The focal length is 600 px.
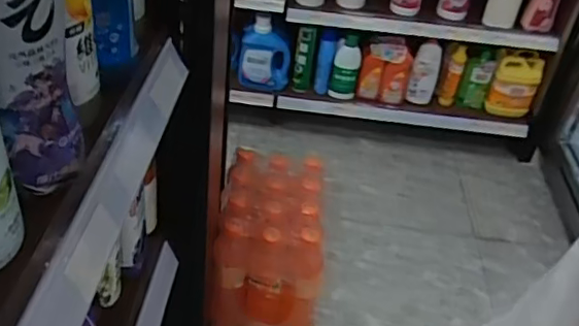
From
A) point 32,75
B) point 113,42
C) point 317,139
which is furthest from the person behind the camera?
point 317,139

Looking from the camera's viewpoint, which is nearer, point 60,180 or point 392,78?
point 60,180

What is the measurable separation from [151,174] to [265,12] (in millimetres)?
1400

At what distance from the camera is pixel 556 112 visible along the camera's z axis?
2164 millimetres

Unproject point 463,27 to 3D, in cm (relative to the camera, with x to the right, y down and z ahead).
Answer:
(57.0, -44.7, 198.7)

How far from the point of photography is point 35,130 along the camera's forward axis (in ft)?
1.158

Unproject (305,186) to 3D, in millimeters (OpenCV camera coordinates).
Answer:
(27, 40, 1052)

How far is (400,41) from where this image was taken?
2.068 metres

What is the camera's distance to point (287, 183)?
1055 millimetres

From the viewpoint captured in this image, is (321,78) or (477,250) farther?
(321,78)

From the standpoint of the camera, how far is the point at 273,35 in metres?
2.076

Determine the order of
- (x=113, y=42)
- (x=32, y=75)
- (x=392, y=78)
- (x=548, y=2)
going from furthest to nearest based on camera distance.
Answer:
(x=392, y=78) > (x=548, y=2) > (x=113, y=42) > (x=32, y=75)

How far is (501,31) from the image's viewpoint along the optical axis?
199.9cm

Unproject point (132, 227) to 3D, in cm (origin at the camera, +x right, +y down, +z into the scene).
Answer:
(-18.1, 7.4, 67.9)

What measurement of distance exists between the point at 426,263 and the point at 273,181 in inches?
39.85

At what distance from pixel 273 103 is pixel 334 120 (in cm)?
24.1

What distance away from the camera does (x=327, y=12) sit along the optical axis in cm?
202.7

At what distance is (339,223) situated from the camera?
78.83 inches

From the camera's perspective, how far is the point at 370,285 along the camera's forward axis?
181.6cm

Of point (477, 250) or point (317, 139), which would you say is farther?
point (317, 139)

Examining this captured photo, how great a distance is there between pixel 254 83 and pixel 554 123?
3.555ft

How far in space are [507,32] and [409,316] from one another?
974 millimetres

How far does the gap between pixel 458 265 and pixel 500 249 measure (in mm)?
171
